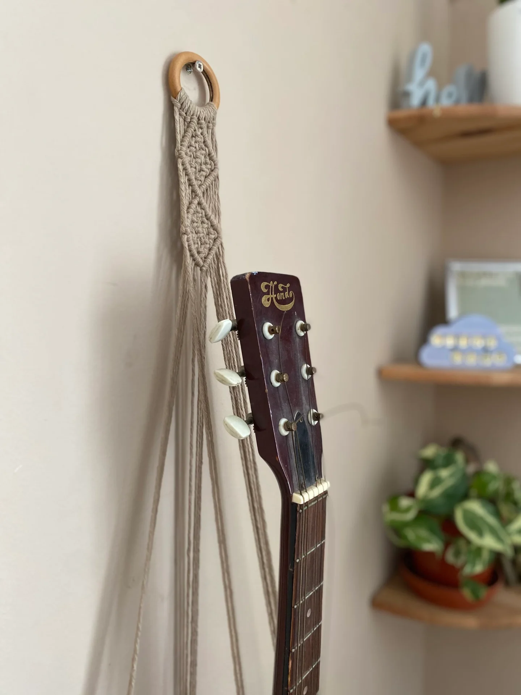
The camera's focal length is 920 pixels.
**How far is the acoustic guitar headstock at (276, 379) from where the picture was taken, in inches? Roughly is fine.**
27 in.

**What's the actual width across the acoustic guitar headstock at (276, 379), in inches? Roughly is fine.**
3 in.

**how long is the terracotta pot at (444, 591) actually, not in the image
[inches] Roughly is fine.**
5 in.

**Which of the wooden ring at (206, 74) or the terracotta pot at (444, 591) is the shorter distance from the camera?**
The wooden ring.

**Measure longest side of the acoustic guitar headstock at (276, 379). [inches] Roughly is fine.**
7 in.

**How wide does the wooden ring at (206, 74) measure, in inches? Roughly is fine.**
2 in.

